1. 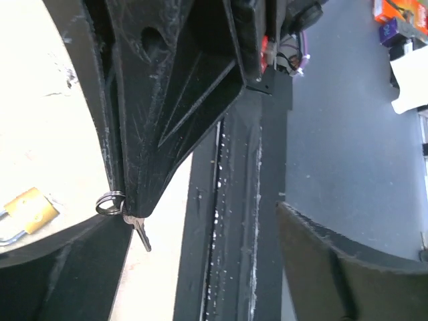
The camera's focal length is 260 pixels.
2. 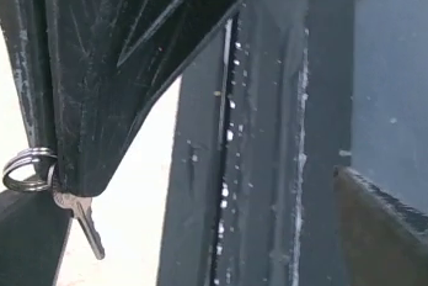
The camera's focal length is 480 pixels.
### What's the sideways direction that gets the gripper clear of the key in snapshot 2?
right

